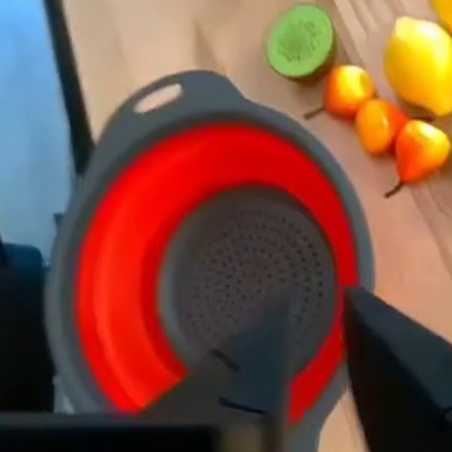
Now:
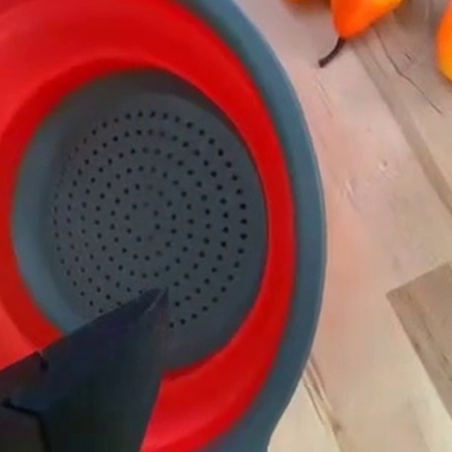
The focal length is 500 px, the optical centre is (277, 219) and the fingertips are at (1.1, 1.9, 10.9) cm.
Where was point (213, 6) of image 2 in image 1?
[319, 156]
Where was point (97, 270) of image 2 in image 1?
[210, 316]
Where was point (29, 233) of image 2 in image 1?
[168, 286]
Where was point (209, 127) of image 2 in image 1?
[304, 228]
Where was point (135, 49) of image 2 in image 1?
[266, 174]
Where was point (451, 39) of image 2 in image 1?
out of view
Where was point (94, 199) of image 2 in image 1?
[217, 267]
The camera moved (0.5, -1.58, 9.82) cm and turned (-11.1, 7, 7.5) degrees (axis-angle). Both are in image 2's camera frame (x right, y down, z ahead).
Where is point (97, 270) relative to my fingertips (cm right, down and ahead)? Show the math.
Same point in image 1: (210, 316)
Lens distortion: small
Corrected for the turn = (210, 316) rotated by (11.1, -7, -7.5) degrees = (156, 231)
Shift in x = 156 − 97 = 59 px
Pixels from centre = 156 − 277 = -121 px
Depth = (focal length × move right − pixels from centre × move ahead) ÷ shift = (500 × 0.5 − (-121) × 9.82) ÷ 59 = (250 − (-1188.22)) ÷ 59 = 1438.22 ÷ 59 = 24.4 cm
Right of the camera = (x − centre x) × depth ÷ focal length = (97 − 277) × 24.4 ÷ 500 = -8.8 cm
Down from the camera = (y − centre y) × depth ÷ focal length = (270 − 219) × 24.4 ÷ 500 = 2.5 cm
From the fingertips = (right, down, depth) − fingertips = (-8.8, 2.5, 24.4) − (1.1, 1.9, 10.9) = (-9.9, 0.6, 13.5) cm
Between the fingers? no
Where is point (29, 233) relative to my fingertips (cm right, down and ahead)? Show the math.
Same point in image 1: (168, 286)
Lens distortion: small
Corrected for the turn = (168, 286) rotated by (11.1, -7, -7.5) degrees = (107, 208)
Shift in x = 107 − 29 = 78 px
Pixels from centre = 107 − 277 = -170 px
Depth = (focal length × move right − pixels from centre × move ahead) ÷ shift = (500 × 0.5 − (-170) × 9.82) ÷ 78 = (250 − (-1669.4)) ÷ 78 = 1919.4 ÷ 78 = 24.6 cm
Right of the camera = (x − centre x) × depth ÷ focal length = (29 − 277) × 24.6 ÷ 500 = -12.2 cm
Down from the camera = (y − centre y) × depth ÷ focal length = (233 − 219) × 24.6 ÷ 500 = 0.7 cm
From the fingertips = (right, down, depth) − fingertips = (-12.2, 0.7, 24.6) − (1.1, 1.9, 10.9) = (-13.3, -1.2, 13.7) cm
Between the fingers? no
